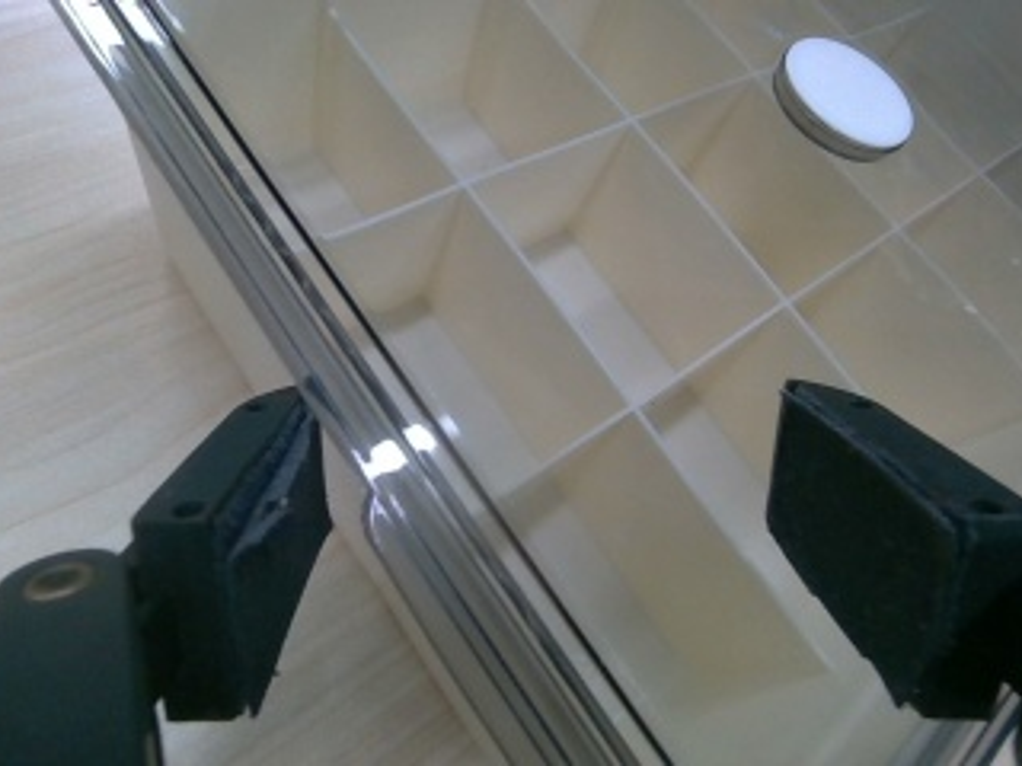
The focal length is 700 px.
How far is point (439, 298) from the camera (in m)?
0.187
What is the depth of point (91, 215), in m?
0.182
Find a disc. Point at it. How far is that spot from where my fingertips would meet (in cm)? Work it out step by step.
Where the fingertips would meet: pixel (538, 429), depth ≈ 11.4 cm
Disc: pixel (844, 97), depth ≈ 16.2 cm
Forward = object depth - fingertip depth = 16.2 - 11.4 = 4.8 cm
Right of the fingertips ≈ 7.7 cm
Down from the fingertips ≈ -7.5 cm
Total distance = sqrt(forward^2 + right^2 + down^2) = sqrt(4.8^2 + 7.7^2 + (-7.5)^2) = 11.8 cm
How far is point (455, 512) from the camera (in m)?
0.075
